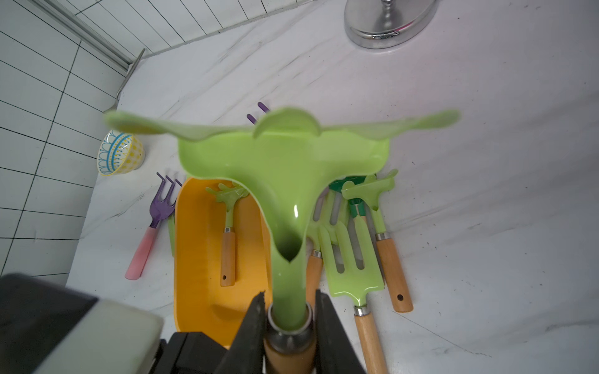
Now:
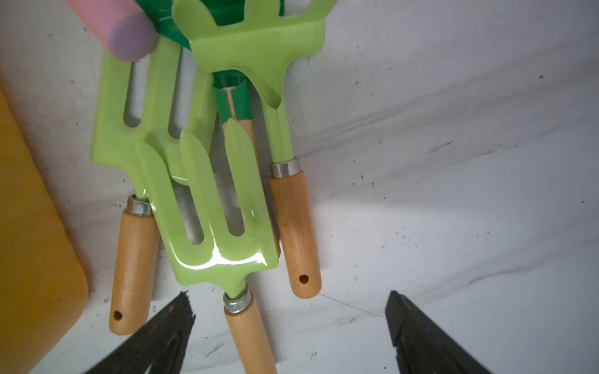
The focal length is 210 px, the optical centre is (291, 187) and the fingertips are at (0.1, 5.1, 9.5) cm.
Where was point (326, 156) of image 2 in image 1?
[404, 232]
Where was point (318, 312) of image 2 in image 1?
[417, 339]
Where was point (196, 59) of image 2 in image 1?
[342, 195]
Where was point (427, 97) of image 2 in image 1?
[455, 202]
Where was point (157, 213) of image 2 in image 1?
[324, 256]
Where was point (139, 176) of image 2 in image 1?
[318, 241]
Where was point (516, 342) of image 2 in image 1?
out of view
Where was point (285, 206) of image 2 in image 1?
[384, 254]
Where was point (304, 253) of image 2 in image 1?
[398, 281]
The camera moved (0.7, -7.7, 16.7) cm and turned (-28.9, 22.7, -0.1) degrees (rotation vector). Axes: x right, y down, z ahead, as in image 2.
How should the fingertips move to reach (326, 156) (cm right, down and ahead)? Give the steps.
Same point in image 1: (404, 232)
Lens distortion: small, but non-square pixels can throw off triangulation
Depth ≈ 14.0 cm
Right of the camera ≈ 2.3 cm
Down from the camera ≈ -1.9 cm
Offset = (right, down, depth) - fingertips = (2.3, -1.9, 14.0) - (0.1, 5.1, 9.5) = (2.2, -7.0, 4.5) cm
Between the fingers? no
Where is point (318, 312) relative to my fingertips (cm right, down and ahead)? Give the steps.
Same point in image 1: (417, 339)
Lens distortion: small
With the camera's turn undone = (417, 339) rotated by (28.9, -22.7, 0.1) degrees = (309, 203)
Parallax in y = 203 - 312 = -109 px
Pixels from centre = 203 - 187 = 16 px
Depth = (focal length × move down - pixels from centre × move ahead) / parallax = (210 × (-7.7) - 16 × 16.7) / (-109) = (-1617 - 267.2) / (-109) = -1884.2 / (-109) = 17.3 cm
Right of the camera ≈ 2.2 cm
Down from the camera ≈ 9.7 cm
Offset = (right, down, depth) - fingertips = (2.2, 9.7, 17.3) - (0.1, 5.1, 9.5) = (2.1, 4.6, 7.8) cm
Between the fingers? no
